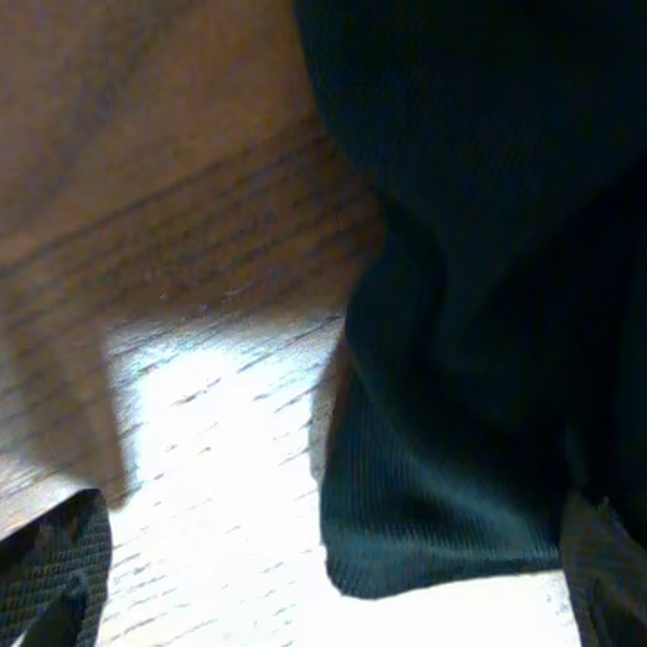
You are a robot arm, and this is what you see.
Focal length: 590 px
To reach the black garment located at [572, 270], the hand has to go right.
In the camera picture, the jaws need to travel toward the clothes located at [624, 270] by going up.
Seen from the wrist camera, the black garment located at [572, 270] sits off the gripper axis vertically, at forty-two millimetres up.
To line up with the clothes located at [624, 270], the gripper must shift right.
